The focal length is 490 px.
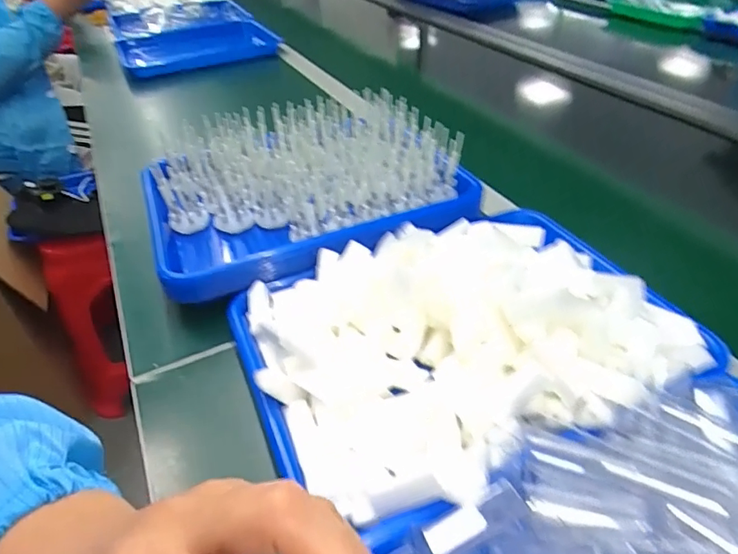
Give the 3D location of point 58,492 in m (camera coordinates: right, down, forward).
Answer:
(-0.142, 0.098, 0.226)

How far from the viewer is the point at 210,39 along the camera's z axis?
3.878 ft

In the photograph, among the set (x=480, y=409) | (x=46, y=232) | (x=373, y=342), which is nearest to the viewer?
(x=480, y=409)

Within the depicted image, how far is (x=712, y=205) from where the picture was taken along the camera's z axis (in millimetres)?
1488

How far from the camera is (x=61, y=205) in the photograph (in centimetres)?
109.8

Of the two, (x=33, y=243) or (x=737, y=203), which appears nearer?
(x=33, y=243)

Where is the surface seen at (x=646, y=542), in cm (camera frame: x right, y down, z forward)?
(13.2, 12.6, 23.4)

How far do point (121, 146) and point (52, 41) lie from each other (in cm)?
26.6

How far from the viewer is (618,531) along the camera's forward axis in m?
0.24

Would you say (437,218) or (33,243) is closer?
(437,218)

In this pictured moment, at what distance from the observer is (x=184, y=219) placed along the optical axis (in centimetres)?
50.6

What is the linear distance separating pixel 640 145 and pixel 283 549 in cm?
172.6

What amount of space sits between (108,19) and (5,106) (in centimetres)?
33.8

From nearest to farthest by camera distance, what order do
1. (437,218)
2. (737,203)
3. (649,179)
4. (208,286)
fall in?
1. (208,286)
2. (437,218)
3. (737,203)
4. (649,179)

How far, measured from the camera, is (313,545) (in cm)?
14.5

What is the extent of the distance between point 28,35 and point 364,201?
3.444 feet

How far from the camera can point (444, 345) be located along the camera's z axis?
1.254 feet

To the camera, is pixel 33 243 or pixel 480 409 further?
pixel 33 243

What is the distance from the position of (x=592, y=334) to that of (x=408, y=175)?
0.27 m

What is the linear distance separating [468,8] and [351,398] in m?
1.48

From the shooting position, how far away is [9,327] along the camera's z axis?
0.96 metres

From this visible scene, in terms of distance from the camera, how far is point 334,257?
0.42 m

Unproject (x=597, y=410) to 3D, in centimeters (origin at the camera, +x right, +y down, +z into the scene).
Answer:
(14.2, 8.3, 30.8)
